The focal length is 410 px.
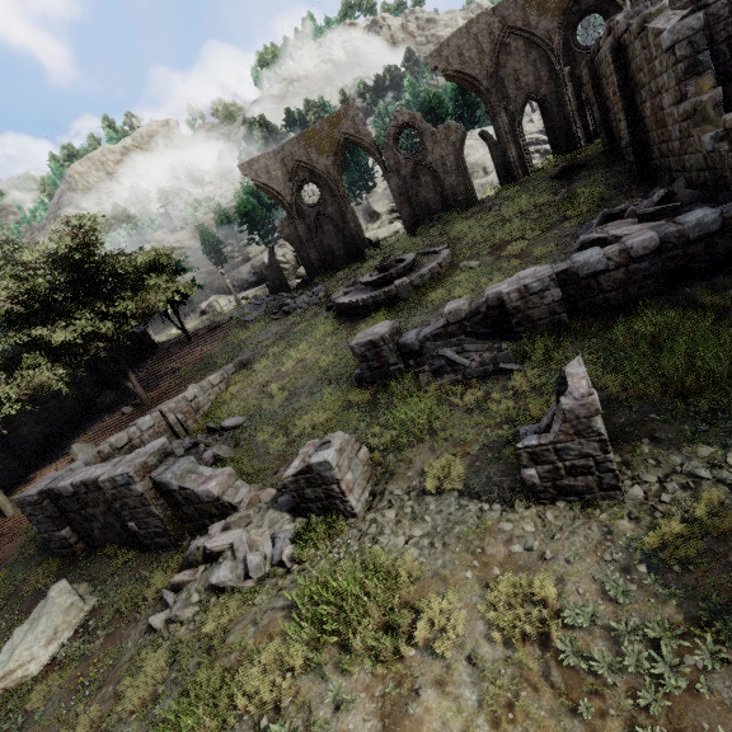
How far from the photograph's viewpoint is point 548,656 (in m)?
4.82

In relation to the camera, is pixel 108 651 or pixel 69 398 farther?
pixel 69 398

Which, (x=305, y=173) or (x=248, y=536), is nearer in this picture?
(x=248, y=536)

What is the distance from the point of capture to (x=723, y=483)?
5.58 m

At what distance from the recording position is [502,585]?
5505 mm

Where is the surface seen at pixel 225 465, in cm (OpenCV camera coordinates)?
(-414, 295, 1212)

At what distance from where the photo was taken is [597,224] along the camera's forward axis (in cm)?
1293

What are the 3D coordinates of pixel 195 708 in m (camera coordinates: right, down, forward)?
(-2.09, 4.20, 5.02)

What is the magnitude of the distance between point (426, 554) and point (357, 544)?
1.44 metres

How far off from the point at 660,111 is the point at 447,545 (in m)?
15.1

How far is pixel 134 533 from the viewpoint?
11.5 meters

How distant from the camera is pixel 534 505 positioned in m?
6.57

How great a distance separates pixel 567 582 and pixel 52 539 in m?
14.6

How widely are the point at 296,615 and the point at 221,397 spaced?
1368cm

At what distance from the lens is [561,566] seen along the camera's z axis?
5.71 m

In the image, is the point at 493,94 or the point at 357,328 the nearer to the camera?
the point at 357,328

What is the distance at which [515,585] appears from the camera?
18.1ft

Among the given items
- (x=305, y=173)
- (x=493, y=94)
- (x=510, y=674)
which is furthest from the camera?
(x=305, y=173)

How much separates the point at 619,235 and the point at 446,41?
22694 millimetres

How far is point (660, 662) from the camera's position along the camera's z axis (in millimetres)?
4420

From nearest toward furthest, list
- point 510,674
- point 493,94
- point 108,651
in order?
point 510,674 → point 108,651 → point 493,94

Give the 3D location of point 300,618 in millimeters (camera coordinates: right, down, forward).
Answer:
(-905, 3506, 5656)

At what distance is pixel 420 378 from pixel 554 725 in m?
7.69
